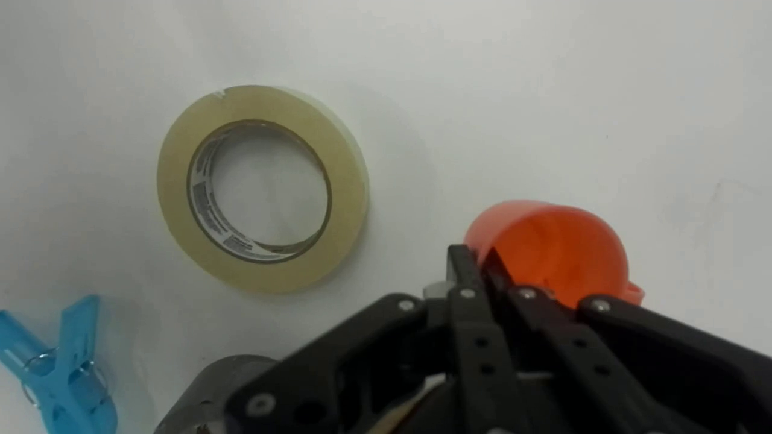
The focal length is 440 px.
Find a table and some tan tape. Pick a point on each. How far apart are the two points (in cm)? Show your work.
Table: pixel (663, 90), depth ≈ 23.9 cm
Tan tape: pixel (347, 199), depth ≈ 24.5 cm
Offset in the image plane ≈ 18.1 cm
Depth offset = 24.5 - 23.9 = 0.6 cm
Straight-line distance = √(offset in the image plane² + depth offset²) = √(18.1² + 0.6²) = 18.1 cm
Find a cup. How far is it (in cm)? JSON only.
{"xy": [561, 248], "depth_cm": 20.0}
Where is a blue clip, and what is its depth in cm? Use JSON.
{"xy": [76, 386], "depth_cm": 29.9}
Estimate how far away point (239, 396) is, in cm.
8.9
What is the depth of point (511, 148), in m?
0.253
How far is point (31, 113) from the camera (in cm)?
26.4
